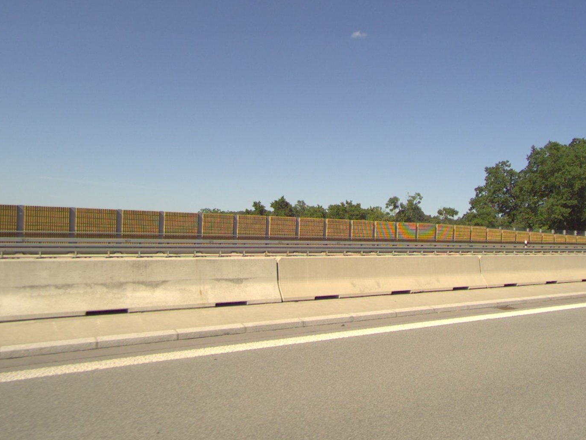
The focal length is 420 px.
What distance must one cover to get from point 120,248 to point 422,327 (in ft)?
56.3

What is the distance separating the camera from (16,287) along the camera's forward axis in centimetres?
584

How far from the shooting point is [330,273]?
8.61 m

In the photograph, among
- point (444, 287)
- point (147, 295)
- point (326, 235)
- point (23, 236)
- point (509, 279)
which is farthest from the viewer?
point (326, 235)

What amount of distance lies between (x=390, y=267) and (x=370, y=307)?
6.81 feet

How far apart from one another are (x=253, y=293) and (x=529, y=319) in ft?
16.0

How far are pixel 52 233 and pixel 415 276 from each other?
1632 cm

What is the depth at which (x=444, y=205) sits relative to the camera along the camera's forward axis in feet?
159

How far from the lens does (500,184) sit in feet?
183

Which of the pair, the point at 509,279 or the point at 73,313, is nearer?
the point at 73,313

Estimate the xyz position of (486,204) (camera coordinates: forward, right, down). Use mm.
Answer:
(51560, 23449, -1827)

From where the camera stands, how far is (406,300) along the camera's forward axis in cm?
834

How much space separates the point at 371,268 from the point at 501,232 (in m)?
31.0

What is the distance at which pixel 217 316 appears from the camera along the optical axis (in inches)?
251

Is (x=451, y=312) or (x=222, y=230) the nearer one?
(x=451, y=312)

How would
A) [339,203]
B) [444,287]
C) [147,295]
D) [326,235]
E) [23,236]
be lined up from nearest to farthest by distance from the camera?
[147,295], [444,287], [23,236], [326,235], [339,203]

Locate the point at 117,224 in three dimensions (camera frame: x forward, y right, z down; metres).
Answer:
(20.25, -8.40, 0.22)

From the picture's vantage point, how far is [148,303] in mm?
6568

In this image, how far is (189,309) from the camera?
261 inches

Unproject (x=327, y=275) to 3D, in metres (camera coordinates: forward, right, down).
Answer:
(8.57, 0.70, 1.09)

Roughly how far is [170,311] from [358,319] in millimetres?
3081

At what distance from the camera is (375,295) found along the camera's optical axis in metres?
8.44

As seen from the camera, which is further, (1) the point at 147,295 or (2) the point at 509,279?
(2) the point at 509,279
